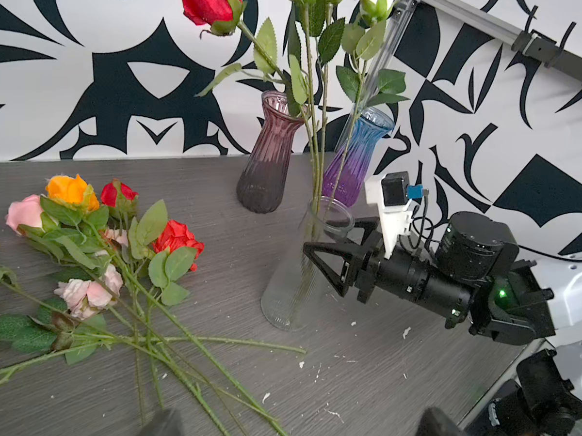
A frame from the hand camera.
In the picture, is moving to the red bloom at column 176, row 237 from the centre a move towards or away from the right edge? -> away from
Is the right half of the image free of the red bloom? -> yes
